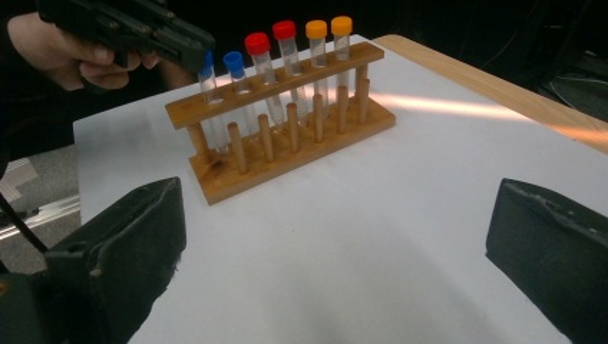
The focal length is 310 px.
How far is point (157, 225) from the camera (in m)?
0.072
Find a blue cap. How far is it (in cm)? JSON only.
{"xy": [233, 58], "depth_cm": 28.1}
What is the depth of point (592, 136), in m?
0.378
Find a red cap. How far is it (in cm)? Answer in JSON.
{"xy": [255, 40], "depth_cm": 27.6}
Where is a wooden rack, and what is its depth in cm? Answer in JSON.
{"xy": [267, 154], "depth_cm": 32.4}
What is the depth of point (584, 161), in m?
0.323
